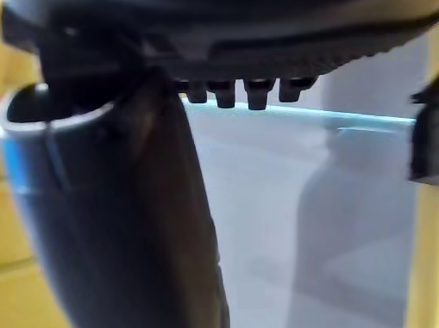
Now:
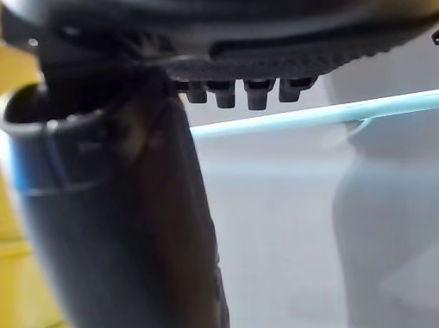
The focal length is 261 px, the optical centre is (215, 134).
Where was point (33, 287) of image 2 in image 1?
hidden
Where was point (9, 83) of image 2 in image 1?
hidden
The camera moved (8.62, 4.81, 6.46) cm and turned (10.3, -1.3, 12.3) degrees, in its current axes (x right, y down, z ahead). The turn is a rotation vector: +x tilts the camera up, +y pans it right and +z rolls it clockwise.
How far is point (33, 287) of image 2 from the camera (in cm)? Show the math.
In image 1: hidden, so can't triangulate
Depth by eye ≈ 15.6 cm
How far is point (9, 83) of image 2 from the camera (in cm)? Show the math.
In image 1: hidden, so can't triangulate
Depth by eye ≈ 20.3 cm
